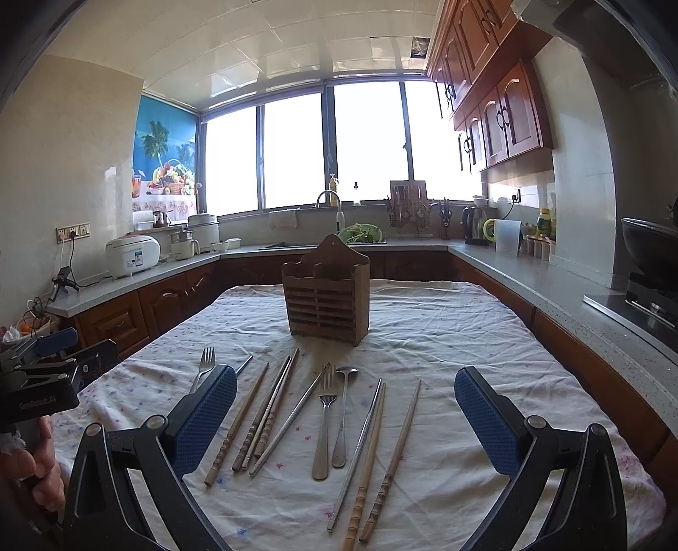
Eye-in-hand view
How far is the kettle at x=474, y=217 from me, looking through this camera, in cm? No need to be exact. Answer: approx. 135 centimeters
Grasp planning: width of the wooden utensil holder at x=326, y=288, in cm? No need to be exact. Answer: approx. 16 centimeters
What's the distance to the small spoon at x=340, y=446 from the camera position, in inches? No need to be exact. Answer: approx. 9 inches
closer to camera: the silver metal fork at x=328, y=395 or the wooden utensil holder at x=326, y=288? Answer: the silver metal fork
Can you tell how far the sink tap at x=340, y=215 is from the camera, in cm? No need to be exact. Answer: approx. 183 centimeters
